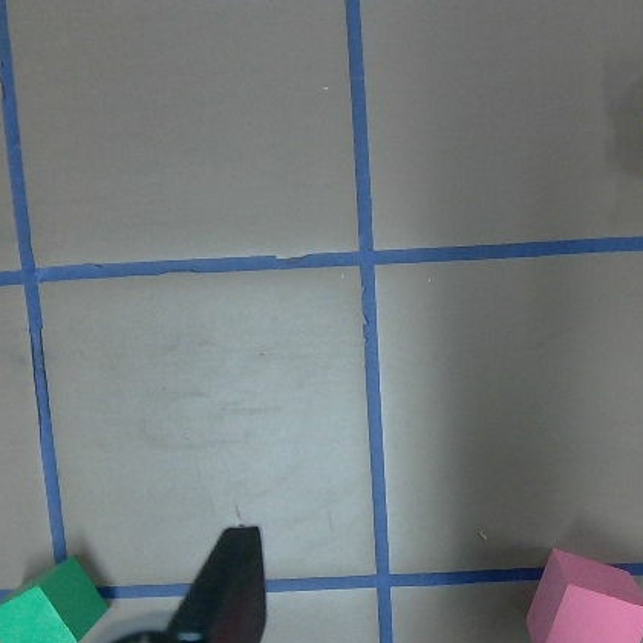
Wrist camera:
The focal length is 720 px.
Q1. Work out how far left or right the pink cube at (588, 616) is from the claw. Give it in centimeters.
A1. Right: 8.9cm

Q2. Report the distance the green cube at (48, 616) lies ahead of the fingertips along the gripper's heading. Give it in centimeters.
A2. 29.0cm

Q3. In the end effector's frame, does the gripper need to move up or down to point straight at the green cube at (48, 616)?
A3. Down

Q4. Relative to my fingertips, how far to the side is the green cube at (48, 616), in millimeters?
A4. Left: 277mm

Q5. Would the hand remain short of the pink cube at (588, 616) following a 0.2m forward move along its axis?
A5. Yes

